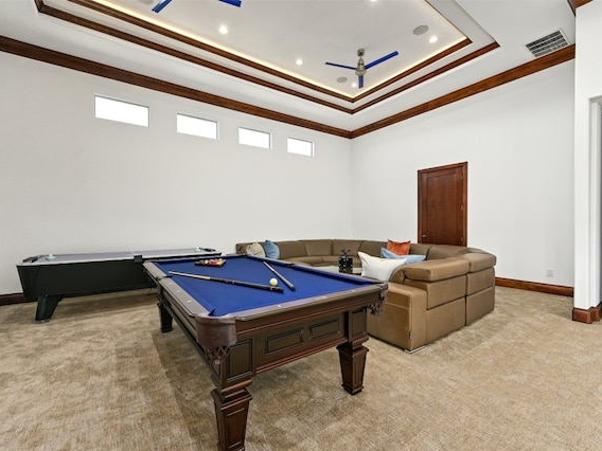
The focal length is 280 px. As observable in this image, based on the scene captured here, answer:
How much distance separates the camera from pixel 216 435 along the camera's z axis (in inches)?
61.7

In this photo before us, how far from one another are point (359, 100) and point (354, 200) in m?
2.64

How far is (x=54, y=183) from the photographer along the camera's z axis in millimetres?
4171

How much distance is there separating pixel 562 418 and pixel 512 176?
4.36 m

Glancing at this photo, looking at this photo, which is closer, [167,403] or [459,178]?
[167,403]

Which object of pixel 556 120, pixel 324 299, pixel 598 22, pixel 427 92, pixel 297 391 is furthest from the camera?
pixel 427 92

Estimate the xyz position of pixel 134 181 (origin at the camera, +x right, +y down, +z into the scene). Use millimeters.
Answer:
(-2851, -749, 4785)

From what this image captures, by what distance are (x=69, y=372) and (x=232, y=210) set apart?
397 cm

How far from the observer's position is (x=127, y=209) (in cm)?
471

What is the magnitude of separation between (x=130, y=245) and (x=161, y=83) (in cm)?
289

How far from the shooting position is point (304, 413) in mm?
1767

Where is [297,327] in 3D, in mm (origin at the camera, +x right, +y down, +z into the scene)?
(-23, 569, 1583)

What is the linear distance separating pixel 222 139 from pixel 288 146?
1727mm

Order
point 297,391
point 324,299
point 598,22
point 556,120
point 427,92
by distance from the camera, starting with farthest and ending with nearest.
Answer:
point 427,92
point 556,120
point 598,22
point 297,391
point 324,299

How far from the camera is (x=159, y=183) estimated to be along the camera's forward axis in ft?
16.5

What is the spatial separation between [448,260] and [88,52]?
563 centimetres

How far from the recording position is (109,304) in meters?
4.07

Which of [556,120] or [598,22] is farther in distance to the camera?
[556,120]

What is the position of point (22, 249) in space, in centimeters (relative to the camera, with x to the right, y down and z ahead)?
(-397, 34, 396)

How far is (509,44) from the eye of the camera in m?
4.09

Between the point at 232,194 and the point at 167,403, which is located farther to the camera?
the point at 232,194

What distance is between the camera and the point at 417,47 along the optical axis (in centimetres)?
447

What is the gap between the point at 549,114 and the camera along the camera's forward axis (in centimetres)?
459
